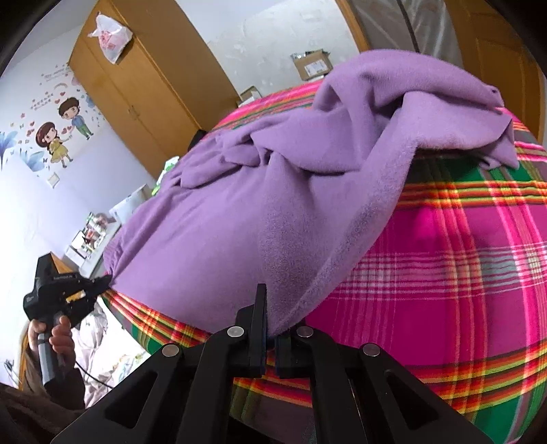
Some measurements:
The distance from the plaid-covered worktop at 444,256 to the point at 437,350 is 5.9 centimeters.
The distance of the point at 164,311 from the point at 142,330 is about 5.4 centimeters.
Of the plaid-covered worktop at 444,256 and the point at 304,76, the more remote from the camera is the point at 304,76.
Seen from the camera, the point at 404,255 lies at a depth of 11.5 centimeters.
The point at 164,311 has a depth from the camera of 17.5 centimeters.
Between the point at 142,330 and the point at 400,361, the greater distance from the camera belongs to the point at 142,330.
